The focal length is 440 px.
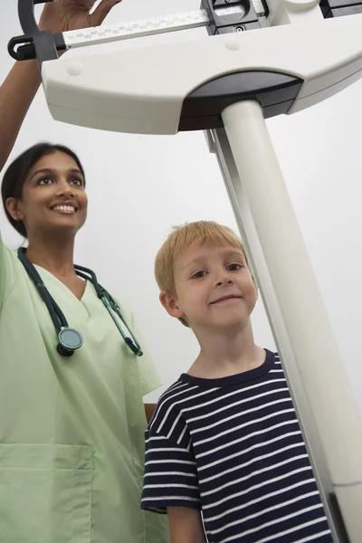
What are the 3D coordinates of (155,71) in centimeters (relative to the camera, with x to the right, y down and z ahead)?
(-2, -18, 39)

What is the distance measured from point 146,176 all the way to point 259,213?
686 millimetres

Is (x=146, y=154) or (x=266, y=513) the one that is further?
(x=146, y=154)

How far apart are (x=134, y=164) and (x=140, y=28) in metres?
0.57

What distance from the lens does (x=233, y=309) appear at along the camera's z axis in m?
0.60

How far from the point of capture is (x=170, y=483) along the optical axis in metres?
0.53

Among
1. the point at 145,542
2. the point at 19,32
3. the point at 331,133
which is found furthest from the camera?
the point at 19,32

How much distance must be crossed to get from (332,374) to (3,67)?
1.12 metres

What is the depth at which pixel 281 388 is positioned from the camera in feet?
1.94

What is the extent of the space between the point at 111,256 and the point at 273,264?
2.10ft

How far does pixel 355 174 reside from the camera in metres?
0.88

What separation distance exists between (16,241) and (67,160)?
0.22m

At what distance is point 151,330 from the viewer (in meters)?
0.90

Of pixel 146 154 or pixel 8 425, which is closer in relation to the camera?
pixel 8 425

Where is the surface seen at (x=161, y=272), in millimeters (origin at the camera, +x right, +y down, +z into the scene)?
(-31, 2, 700)

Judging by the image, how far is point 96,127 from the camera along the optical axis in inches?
16.6

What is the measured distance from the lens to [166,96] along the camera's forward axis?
0.38 metres

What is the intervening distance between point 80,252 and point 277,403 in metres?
0.56

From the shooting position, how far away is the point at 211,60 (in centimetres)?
40

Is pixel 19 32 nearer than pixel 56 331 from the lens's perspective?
No

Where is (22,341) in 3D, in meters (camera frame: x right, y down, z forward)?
(-0.22, 0.10, 0.59)

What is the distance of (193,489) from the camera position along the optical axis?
53 centimetres

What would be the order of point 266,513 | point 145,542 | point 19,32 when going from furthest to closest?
point 19,32 > point 145,542 > point 266,513
